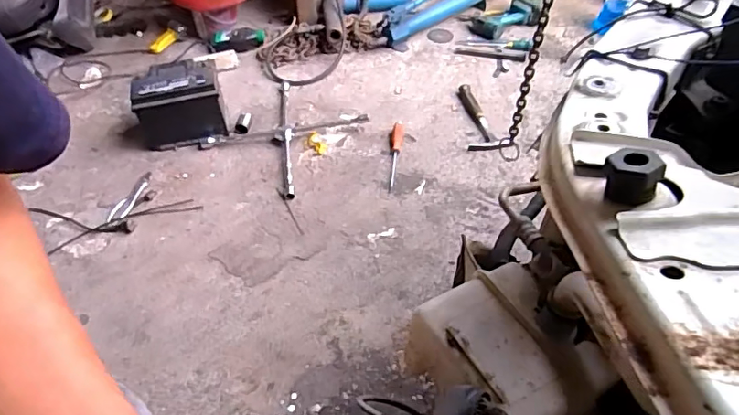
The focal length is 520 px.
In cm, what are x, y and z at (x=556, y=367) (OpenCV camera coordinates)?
(16.0, 13.8, 45.3)

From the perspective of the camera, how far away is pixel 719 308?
0.18m

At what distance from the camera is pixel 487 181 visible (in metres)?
1.53

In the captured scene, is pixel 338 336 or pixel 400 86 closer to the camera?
pixel 338 336

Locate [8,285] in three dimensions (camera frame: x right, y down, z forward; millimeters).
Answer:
(-183, 40, 259)

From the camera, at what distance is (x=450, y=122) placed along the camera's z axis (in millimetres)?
1732

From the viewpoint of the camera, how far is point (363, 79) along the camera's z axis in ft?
6.30

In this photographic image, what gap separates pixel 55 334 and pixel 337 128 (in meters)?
1.48

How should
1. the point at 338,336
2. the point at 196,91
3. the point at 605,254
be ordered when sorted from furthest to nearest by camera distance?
1. the point at 196,91
2. the point at 338,336
3. the point at 605,254

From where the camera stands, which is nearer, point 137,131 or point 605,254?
point 605,254

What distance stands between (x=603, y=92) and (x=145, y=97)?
141.1cm

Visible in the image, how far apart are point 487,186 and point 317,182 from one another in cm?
49.0

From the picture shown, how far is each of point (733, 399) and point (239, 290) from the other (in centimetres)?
121.6

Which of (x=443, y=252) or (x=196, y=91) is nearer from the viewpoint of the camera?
(x=443, y=252)

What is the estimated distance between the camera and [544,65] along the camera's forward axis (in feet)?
6.29

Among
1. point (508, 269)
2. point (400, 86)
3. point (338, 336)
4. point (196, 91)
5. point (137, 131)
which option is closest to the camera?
point (508, 269)

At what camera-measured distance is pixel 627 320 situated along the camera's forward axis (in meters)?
0.20

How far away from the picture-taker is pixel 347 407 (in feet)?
3.55

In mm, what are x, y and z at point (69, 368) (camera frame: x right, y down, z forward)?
(-149, 80, 254)

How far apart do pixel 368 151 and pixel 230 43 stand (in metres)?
0.82

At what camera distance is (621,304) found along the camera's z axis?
201mm

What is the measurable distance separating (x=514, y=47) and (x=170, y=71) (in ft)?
4.13

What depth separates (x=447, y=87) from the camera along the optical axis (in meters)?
1.88
